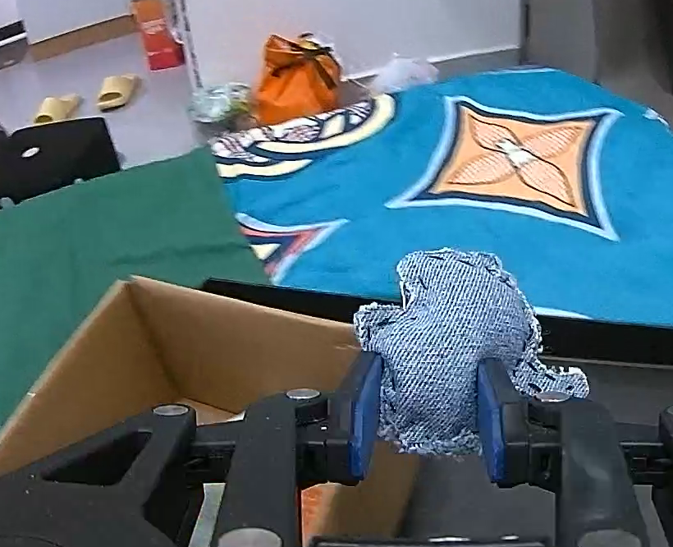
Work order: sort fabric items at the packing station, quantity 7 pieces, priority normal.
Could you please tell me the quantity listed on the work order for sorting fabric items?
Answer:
7 pieces
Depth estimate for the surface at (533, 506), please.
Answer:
27.5 centimetres.
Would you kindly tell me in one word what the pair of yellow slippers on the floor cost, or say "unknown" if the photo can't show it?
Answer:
Unknown
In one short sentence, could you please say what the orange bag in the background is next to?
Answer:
The orange bag is next to the blue patterned cloth.
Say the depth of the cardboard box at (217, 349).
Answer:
30.7 centimetres.
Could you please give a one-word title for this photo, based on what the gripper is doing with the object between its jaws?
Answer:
Grasping
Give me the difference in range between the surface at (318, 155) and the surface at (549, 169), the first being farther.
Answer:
7.8 centimetres.
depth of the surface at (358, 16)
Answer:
147.4 centimetres.
